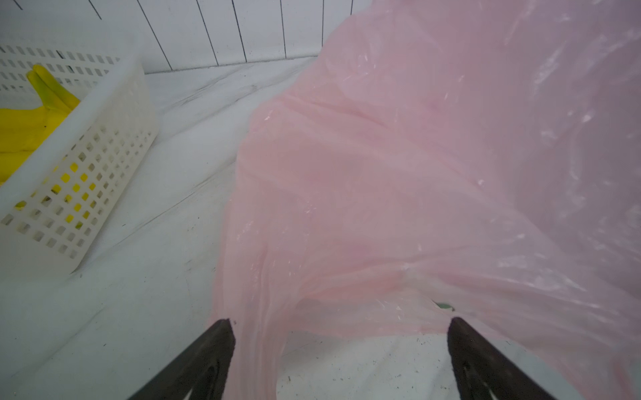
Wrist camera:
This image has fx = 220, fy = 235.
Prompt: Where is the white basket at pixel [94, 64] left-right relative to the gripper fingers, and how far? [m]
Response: left by 0.289 m

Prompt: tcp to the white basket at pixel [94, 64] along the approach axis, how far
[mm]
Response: 253 mm

